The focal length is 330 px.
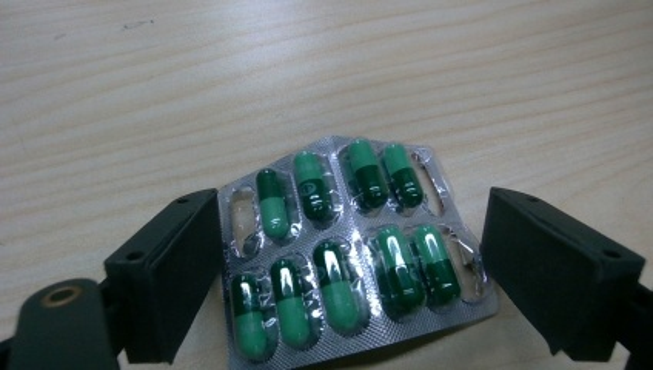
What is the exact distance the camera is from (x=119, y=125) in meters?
0.12

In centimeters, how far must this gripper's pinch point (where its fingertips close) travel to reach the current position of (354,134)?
2.7

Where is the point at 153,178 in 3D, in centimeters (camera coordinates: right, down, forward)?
(-5.9, -0.2, 11.5)

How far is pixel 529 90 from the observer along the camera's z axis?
0.429 feet

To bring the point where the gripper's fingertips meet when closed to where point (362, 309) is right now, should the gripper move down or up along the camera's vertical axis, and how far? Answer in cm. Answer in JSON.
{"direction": "down", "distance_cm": 2.5}

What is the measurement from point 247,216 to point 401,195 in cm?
4.6

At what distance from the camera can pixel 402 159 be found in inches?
4.16

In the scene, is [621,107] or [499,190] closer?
[499,190]

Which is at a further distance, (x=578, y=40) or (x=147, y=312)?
(x=578, y=40)

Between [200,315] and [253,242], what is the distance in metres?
0.03

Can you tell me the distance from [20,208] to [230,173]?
0.07 metres

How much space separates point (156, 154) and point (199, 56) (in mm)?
49

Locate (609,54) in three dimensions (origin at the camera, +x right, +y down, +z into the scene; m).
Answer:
(0.120, -0.055, 0.139)

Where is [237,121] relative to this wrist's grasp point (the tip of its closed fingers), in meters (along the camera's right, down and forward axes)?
(-0.043, -0.030, 0.013)

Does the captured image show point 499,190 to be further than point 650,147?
No

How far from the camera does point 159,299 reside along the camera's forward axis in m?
0.06

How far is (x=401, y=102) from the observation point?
129 millimetres

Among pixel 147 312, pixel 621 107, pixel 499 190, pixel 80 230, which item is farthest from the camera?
pixel 621 107

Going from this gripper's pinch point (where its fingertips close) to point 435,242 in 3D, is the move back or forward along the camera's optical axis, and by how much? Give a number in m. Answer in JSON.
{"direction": "back", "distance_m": 0.020}

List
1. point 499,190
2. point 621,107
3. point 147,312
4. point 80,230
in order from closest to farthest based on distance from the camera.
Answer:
point 147,312 → point 499,190 → point 80,230 → point 621,107

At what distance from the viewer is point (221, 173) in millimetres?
115

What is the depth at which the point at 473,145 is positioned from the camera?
119 mm

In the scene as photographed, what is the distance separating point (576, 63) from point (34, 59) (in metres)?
0.23

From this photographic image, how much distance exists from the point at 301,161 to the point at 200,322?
0.06 m

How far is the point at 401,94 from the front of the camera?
0.428ft

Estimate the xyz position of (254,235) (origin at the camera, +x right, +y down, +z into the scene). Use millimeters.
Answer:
(-20, 14, 94)

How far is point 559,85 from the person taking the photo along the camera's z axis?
132 millimetres
